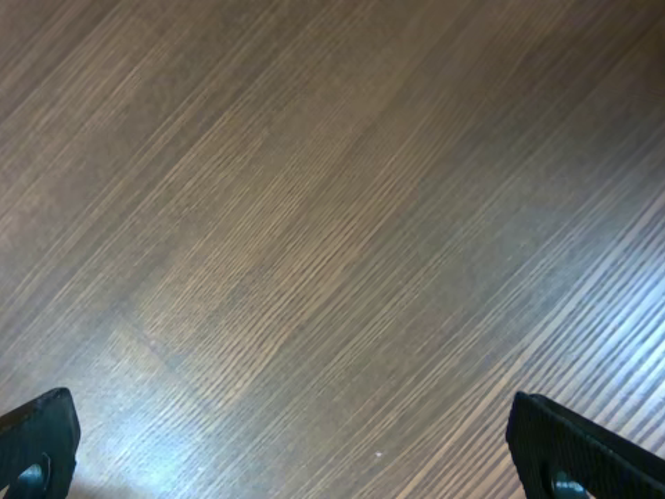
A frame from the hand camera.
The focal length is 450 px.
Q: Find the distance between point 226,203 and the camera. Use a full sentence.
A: Point 226,203 sits 0.307 m from the camera.
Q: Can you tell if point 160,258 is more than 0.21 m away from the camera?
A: yes
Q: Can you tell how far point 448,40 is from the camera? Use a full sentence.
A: The scene depth at point 448,40 is 0.311 m.
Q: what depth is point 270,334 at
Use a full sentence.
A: In camera coordinates, point 270,334 has a depth of 0.301 m.
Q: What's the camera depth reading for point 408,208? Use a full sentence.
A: By my estimate, point 408,208 is 0.305 m from the camera.
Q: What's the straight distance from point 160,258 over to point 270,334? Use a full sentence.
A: The distance separating point 160,258 and point 270,334 is roughly 0.094 m.
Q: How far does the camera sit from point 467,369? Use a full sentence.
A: Point 467,369 has a depth from the camera of 0.297 m.
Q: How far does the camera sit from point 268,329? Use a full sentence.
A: From the lens, point 268,329 is about 0.301 m away.
